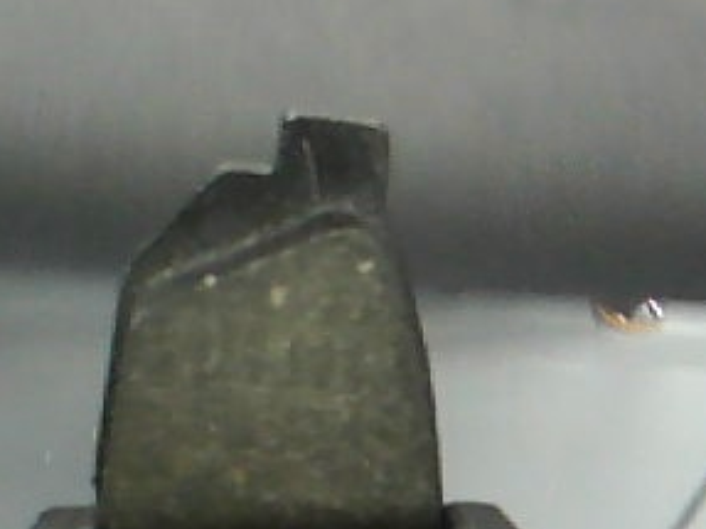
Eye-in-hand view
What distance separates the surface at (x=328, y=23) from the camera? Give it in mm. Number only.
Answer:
510
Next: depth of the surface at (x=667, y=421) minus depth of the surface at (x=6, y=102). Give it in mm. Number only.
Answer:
883
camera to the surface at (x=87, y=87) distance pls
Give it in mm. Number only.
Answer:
487
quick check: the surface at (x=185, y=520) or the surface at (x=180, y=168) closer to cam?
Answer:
surface at (x=185, y=520)
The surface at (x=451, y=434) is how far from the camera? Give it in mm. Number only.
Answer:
1330
